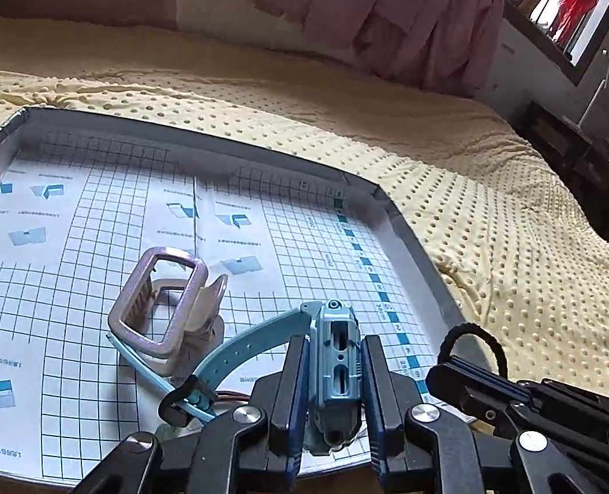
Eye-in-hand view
**Question:** Relative to the camera, is point (355,49) farther off than point (135,389)? Yes or no?
**Answer:** yes

**Question:** Find a light blue smartwatch. Give the pixel, then the depth in centimeters.
**Answer:** (337,362), 11 cm

